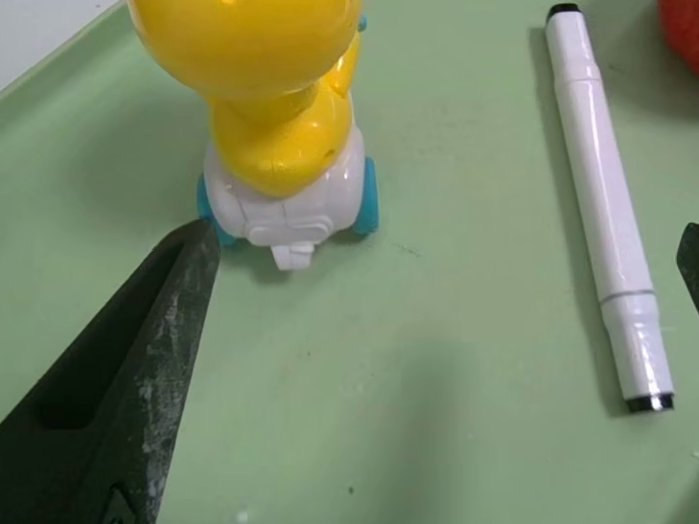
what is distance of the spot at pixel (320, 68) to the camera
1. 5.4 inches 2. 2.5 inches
1

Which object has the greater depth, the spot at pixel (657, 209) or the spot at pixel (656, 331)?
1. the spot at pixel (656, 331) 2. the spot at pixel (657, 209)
2

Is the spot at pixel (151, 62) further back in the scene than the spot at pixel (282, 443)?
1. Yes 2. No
1

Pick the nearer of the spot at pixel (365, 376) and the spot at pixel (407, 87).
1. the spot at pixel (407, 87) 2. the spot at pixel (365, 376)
2

